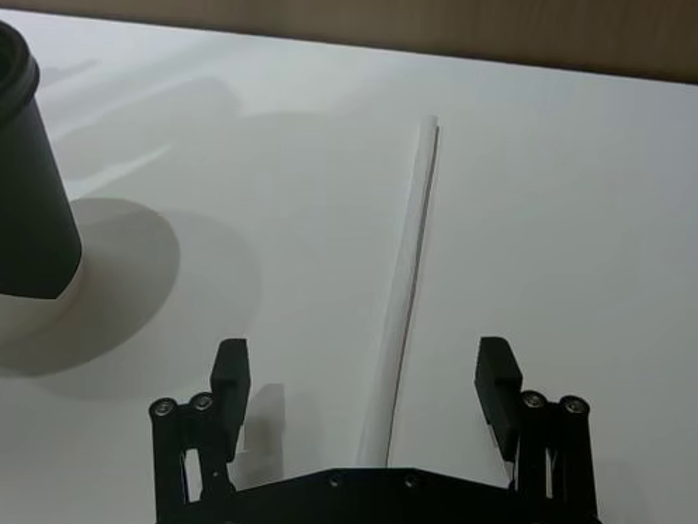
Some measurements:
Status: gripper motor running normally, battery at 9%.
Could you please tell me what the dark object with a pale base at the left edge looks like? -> It looks like a dark cup with a pale base, only partly in view.
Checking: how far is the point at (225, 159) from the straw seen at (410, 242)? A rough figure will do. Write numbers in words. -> Eleven centimetres
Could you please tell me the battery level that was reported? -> The battery level was reported as 9%.
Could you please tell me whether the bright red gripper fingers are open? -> They're open, but black, not red.
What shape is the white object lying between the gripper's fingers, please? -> It is long, thin and straight, like a stick or tube.
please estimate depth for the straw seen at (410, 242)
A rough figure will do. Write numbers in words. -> Twenty-four centimetres
